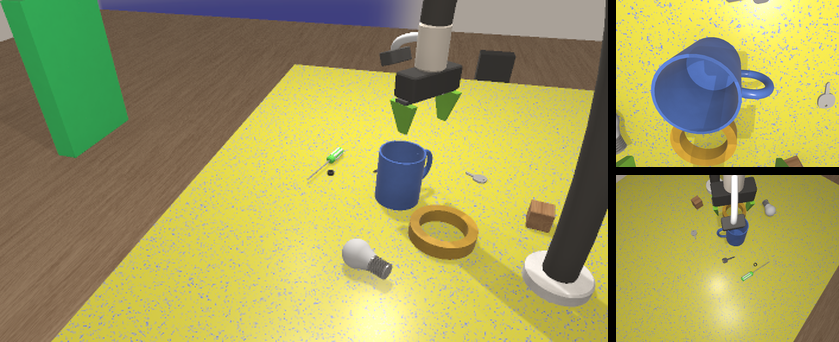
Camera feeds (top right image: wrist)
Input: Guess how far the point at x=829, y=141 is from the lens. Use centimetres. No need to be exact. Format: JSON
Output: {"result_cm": 27}
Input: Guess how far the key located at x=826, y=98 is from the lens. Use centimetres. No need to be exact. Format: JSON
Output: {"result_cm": 24}
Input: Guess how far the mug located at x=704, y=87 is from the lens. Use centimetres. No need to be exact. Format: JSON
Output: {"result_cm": 25}
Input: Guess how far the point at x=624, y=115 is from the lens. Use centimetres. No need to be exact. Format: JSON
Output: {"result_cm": 28}
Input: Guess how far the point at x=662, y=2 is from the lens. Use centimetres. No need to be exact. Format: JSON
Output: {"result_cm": 21}
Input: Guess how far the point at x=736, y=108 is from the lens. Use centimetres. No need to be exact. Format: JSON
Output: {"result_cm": 15}
